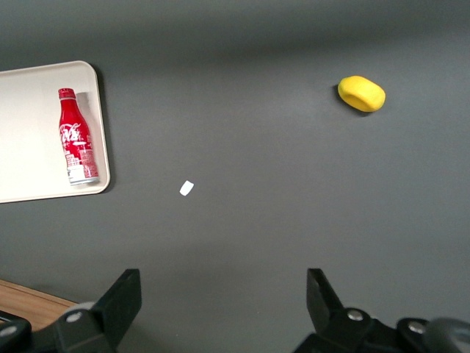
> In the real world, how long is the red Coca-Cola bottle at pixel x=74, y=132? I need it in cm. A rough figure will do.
Roughly 19 cm.
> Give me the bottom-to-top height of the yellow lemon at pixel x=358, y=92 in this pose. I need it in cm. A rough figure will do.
Roughly 5 cm.
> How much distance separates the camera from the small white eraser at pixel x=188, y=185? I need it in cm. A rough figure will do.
Roughly 57 cm.
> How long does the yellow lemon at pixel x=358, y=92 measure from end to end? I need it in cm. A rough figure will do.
Roughly 8 cm.
